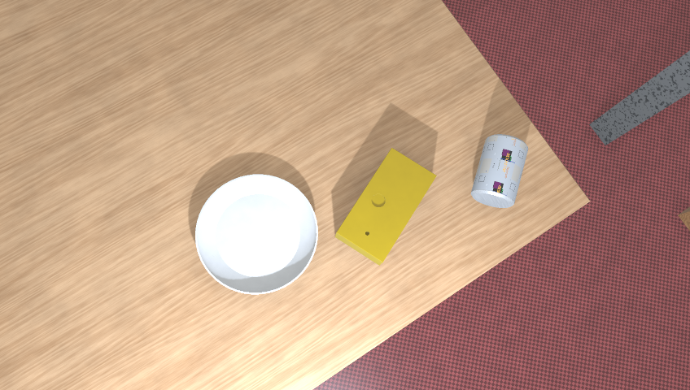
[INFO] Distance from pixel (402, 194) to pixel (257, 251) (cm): 26.1 cm
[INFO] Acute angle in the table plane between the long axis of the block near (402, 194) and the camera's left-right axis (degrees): 58 degrees
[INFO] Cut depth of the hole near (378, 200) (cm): 0.3 cm
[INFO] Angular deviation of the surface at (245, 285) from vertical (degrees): 54 degrees
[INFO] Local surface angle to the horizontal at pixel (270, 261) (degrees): 0 degrees
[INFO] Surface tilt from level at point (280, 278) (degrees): 31 degrees
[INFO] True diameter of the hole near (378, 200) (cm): 2.3 cm
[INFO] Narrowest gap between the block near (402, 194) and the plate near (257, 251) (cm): 2.9 cm
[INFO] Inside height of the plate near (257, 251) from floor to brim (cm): 2.0 cm
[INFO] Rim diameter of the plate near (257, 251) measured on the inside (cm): 19.6 cm
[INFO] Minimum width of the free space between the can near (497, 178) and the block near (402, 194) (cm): 6.6 cm
